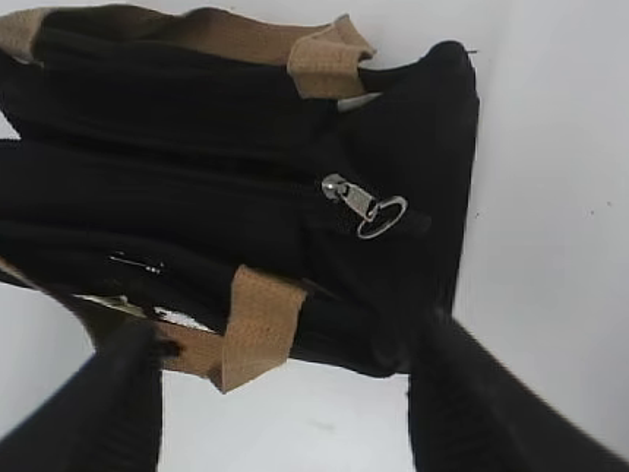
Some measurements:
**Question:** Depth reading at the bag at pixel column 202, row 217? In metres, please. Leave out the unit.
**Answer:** 0.255

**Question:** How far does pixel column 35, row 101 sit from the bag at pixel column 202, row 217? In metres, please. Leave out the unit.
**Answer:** 0.078

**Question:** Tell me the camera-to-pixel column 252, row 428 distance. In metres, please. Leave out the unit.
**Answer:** 0.431

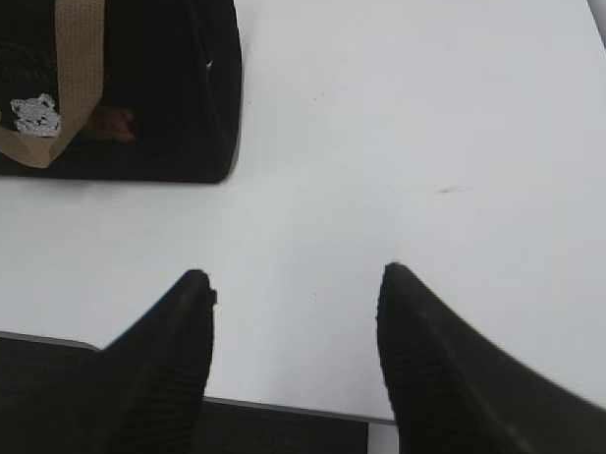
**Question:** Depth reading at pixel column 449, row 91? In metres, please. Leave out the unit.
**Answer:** 0.443

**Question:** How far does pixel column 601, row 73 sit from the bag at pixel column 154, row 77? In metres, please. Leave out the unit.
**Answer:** 0.416

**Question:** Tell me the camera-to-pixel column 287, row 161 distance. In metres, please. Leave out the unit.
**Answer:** 0.399

